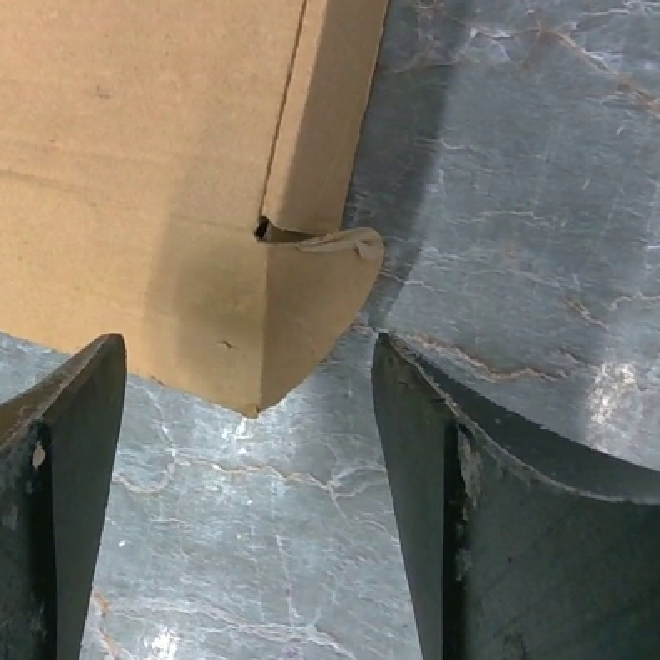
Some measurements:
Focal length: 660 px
Prompt: Would lining up on the box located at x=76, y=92 mean heading right? Return a boolean.
Response: False

Prompt: Would the hand remain short of the box following a 12 cm forward move along its axis? Return a boolean.
Response: False

